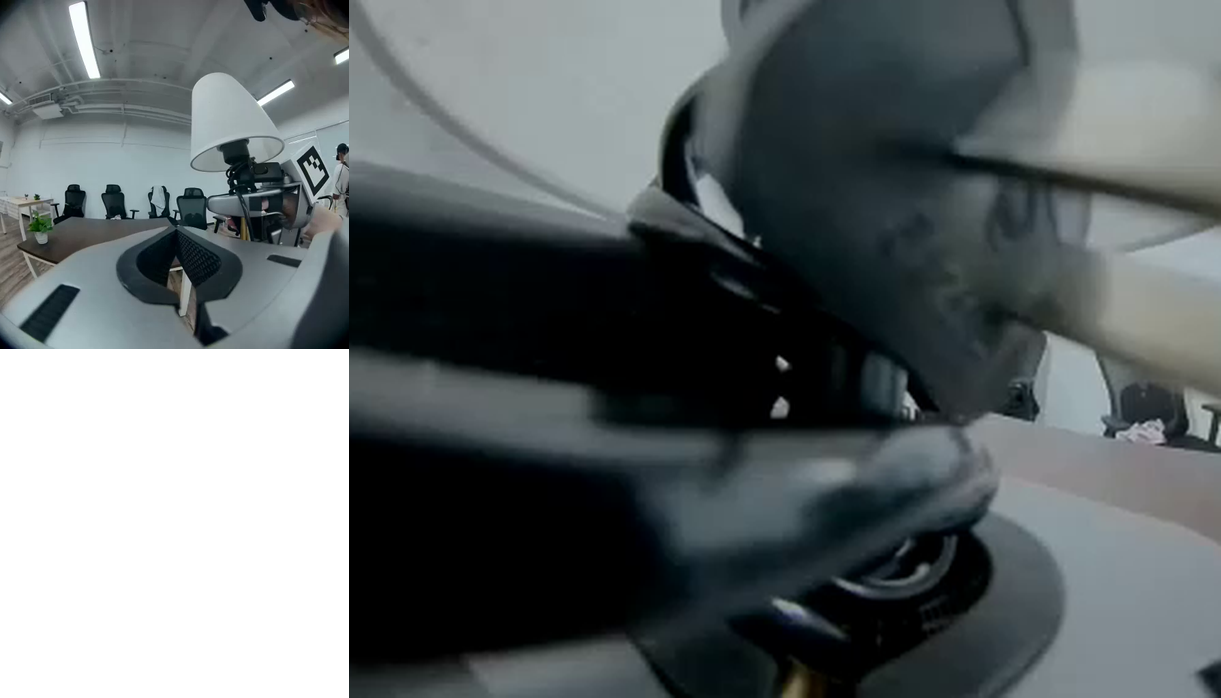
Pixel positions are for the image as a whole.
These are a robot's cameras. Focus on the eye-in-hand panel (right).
How far would I have to move to get from point x=1179, y=463 to point x=1178, y=437 in a straight line, in m? -> 1.23
How far would I have to move to get from point x=1129, y=397 to point x=1200, y=260 in a straight line, in m? -> 0.83
How far would I have to move to get from point x=1163, y=397 to point x=1149, y=413 in a straight line, in m? -> 0.12
